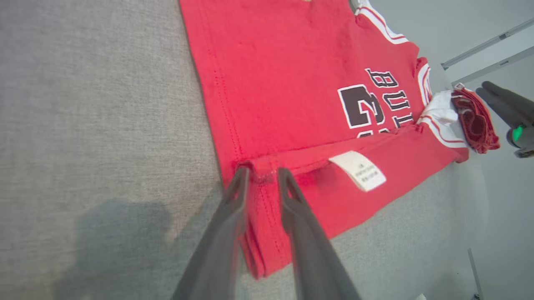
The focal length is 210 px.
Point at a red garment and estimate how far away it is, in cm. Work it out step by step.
Location: (475, 119)
Edge pixels: (462, 85), (487, 151)
Apparent size = sqrt((487 - 462)^2 + (151 - 85)^2) = 71 px
Actual size: about 15.4 cm
Distance = focal length * actual size / apparent size = 210 * 15.4 / 71 = 45.5 cm
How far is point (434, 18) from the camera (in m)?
0.763
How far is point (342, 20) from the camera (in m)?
0.245
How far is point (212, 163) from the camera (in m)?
0.133
